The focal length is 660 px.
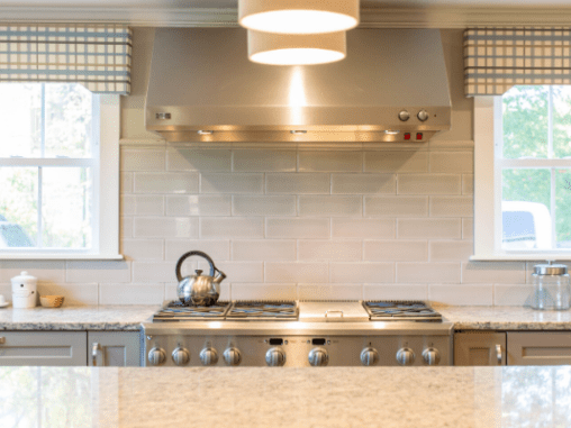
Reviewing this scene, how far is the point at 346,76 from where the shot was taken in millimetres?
2937

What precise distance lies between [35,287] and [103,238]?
41 centimetres

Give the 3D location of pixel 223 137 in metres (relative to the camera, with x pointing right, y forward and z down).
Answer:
(-0.30, 3.22, -0.37)

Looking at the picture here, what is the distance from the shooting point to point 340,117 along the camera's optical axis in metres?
2.84

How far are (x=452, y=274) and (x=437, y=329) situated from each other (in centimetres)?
71

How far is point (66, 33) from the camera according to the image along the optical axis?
335cm

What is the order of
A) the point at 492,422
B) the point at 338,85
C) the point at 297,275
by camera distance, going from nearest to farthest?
the point at 492,422
the point at 338,85
the point at 297,275

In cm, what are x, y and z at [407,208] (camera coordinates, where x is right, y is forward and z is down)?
(64, 340, -3)

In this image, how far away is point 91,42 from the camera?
335 cm

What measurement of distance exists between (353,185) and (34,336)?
5.50ft

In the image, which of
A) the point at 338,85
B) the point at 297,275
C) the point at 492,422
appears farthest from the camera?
the point at 297,275

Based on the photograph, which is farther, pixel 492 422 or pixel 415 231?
pixel 415 231

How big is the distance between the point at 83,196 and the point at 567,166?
2.59 metres

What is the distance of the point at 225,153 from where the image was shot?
11.2 feet

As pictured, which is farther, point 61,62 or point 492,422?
point 61,62

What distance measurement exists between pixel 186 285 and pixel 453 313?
127 cm

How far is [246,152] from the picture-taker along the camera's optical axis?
3.41m

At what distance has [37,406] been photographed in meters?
1.39

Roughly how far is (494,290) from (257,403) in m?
2.30

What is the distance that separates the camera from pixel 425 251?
134 inches

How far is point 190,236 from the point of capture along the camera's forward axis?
11.2ft

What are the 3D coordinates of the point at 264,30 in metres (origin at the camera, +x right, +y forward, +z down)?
(-0.04, 1.36, -0.38)

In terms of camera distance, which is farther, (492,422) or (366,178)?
(366,178)
